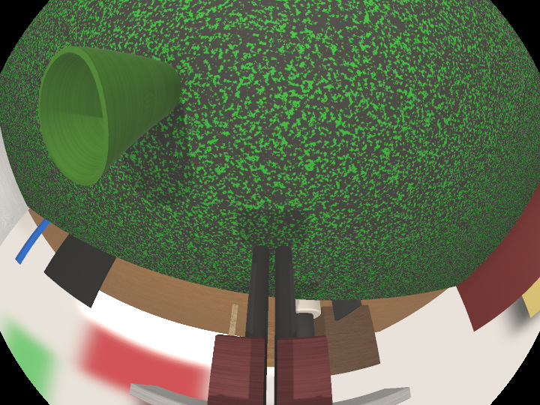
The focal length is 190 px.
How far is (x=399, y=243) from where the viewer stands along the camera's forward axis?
228 mm

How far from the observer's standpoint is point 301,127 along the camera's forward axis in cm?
14.1

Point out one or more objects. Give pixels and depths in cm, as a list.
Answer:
- cup (122,102): 5.5 cm

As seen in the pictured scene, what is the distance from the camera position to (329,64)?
0.351 ft

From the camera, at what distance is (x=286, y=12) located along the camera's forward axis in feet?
0.27

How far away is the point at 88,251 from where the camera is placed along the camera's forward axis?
1142 mm

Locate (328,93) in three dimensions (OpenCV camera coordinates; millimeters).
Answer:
(45, -84, 122)

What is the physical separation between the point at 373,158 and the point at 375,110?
0.05m

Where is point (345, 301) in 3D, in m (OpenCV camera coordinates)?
(0.526, 0.693, 1.099)

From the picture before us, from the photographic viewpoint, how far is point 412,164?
152 mm

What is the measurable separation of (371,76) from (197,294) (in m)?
2.44

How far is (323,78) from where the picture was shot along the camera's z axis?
4.51 inches

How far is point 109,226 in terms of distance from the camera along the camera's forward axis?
0.23 m

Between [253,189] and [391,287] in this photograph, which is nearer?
[253,189]

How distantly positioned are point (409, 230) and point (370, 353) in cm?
256.5

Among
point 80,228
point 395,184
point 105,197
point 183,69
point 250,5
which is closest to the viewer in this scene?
point 250,5

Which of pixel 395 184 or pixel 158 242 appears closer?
pixel 395 184

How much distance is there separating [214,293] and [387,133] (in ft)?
7.33
